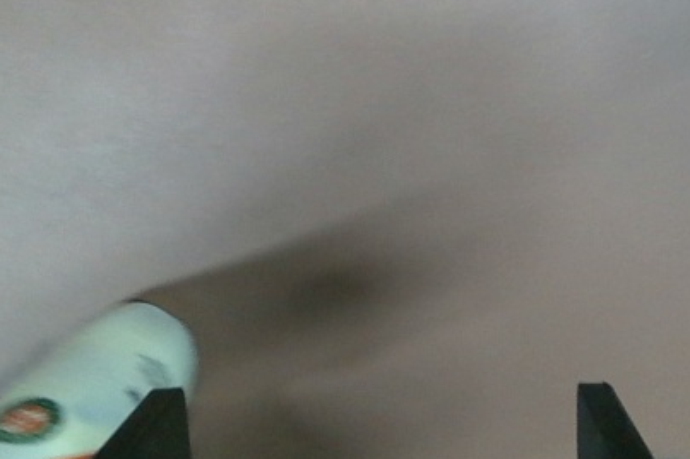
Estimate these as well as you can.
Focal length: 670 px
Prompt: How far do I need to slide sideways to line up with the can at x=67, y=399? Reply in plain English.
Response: About 15.2cm to the left.

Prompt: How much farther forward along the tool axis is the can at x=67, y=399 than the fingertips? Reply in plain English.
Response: 12.9cm in the pointing direction.

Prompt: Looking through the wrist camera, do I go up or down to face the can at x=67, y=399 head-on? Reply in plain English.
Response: Move down in the image.

